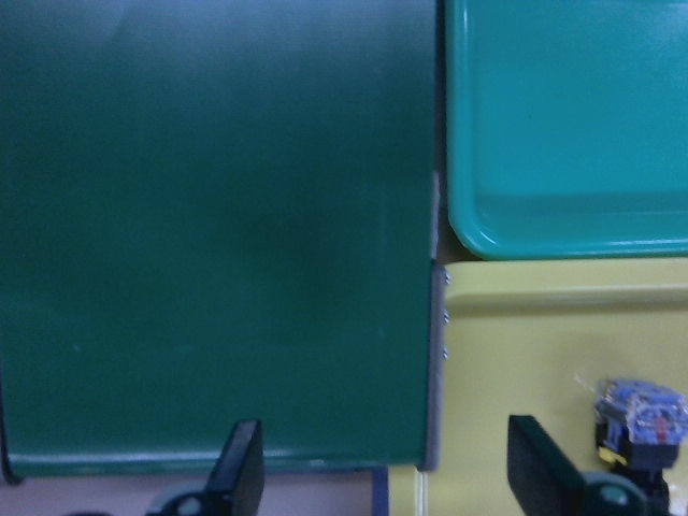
greater camera distance (the spot at (617, 470), the spot at (280, 305)) = spot at (617, 470)
est. distance the spot at (617, 470) to the spot at (280, 305) (cm) = 20.5
the spot at (29, 192) or the spot at (214, 496) nearer camera = spot at (214, 496)
